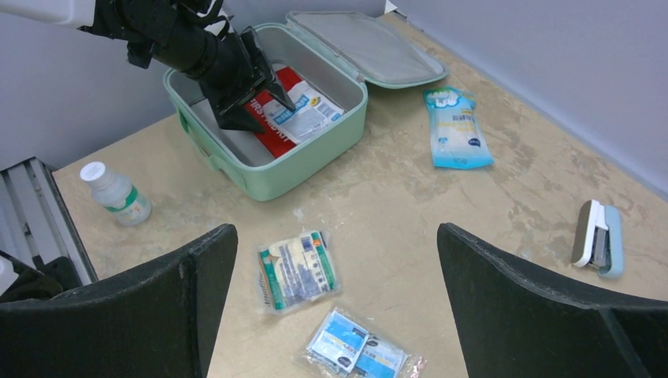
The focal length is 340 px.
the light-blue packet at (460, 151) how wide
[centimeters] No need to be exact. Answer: 8 cm
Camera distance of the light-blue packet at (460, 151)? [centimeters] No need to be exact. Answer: 54 cm
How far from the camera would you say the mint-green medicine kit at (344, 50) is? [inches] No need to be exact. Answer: 21 in
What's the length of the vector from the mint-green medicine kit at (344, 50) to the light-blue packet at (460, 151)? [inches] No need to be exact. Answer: 9 in
